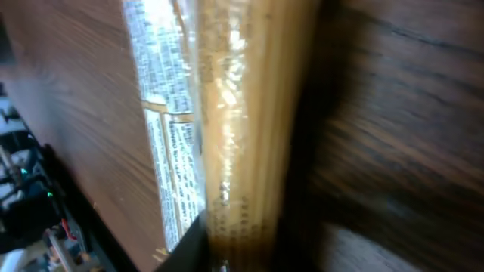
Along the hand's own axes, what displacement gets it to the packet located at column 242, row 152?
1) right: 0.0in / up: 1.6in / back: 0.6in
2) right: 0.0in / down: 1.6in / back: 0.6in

1)

